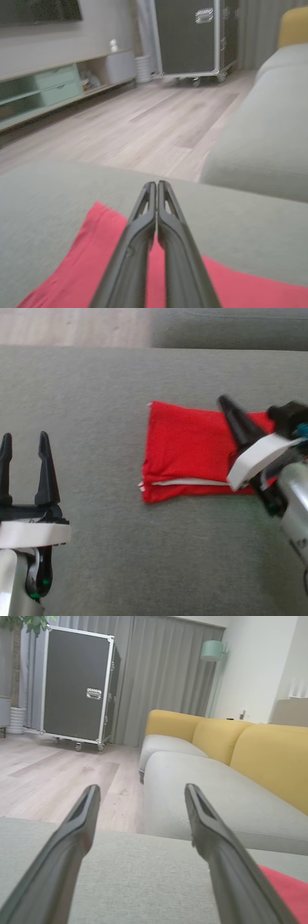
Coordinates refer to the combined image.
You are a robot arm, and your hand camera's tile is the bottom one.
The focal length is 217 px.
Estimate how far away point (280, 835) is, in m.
0.61
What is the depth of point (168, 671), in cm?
338.6
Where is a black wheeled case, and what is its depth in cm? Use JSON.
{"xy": [76, 684], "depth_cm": 237.9}
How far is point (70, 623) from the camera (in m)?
3.20
